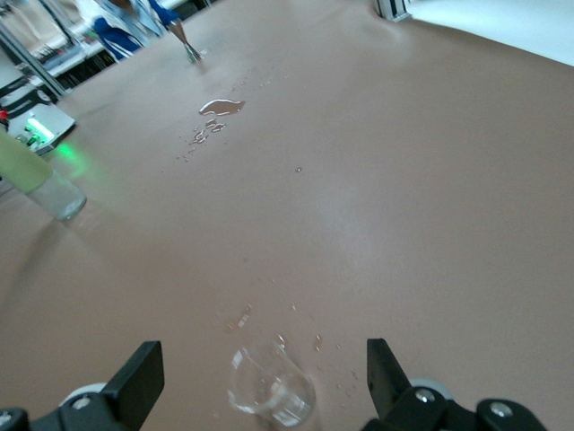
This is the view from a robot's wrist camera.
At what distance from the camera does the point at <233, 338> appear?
35.0 centimeters
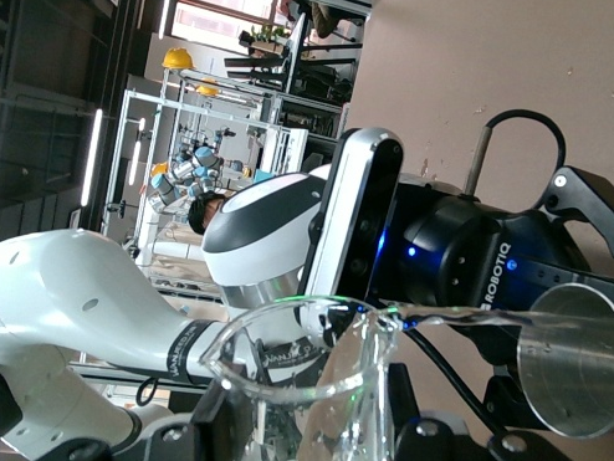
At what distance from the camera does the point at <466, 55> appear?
66.0 centimeters
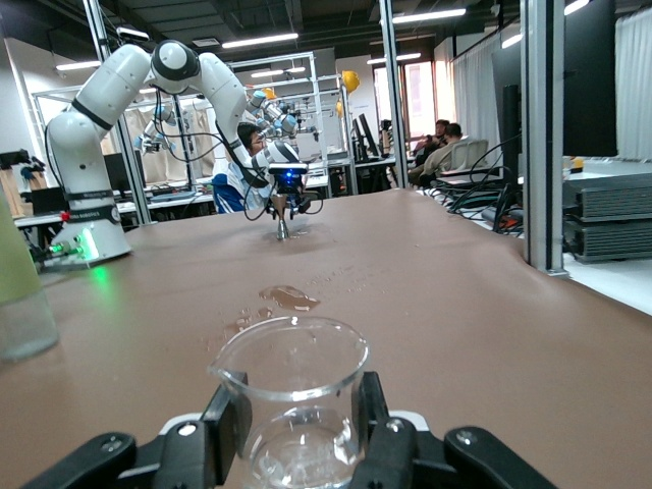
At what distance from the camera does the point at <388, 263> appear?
74.4 centimeters
